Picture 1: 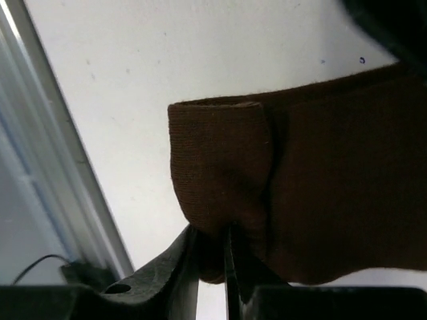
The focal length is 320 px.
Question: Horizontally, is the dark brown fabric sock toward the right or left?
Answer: right

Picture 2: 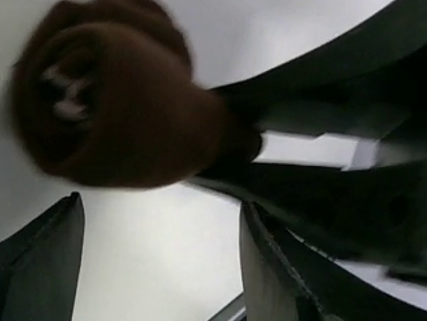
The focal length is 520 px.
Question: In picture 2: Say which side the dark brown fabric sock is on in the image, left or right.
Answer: left

